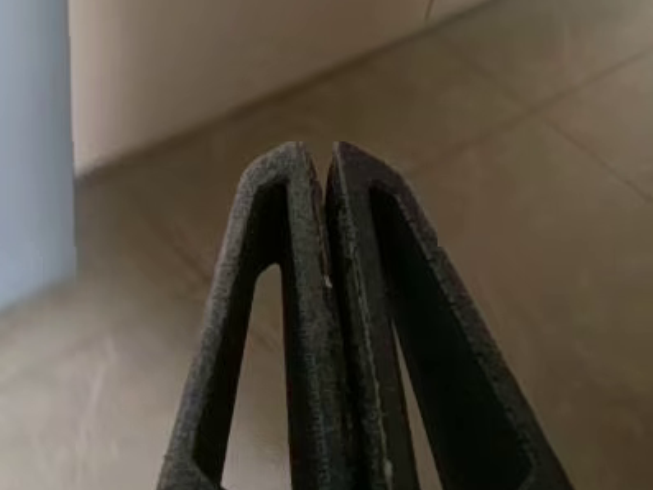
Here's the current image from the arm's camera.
1. Which has the larger distance to the camera, the floor tiles seen at (622, 160) or the spot at (237, 0)?
A. the floor tiles seen at (622, 160) B. the spot at (237, 0)
A. the floor tiles seen at (622, 160)
2. which is deeper the spot at (573, 104) or the spot at (124, 237)
A. the spot at (573, 104) B. the spot at (124, 237)
A. the spot at (573, 104)
3. Is the camera more than 1 m away from the spot at (566, 235)?
A. No B. Yes
B. Yes
4. Guess how far the spot at (252, 114) is from the lens.
A. 1.51 m B. 0.87 m
A. 1.51 m
5. Could you tell me how far apart the floor tiles seen at (622, 160) and the spot at (566, 235) really are?
A. 0.20 m B. 0.41 m
A. 0.20 m
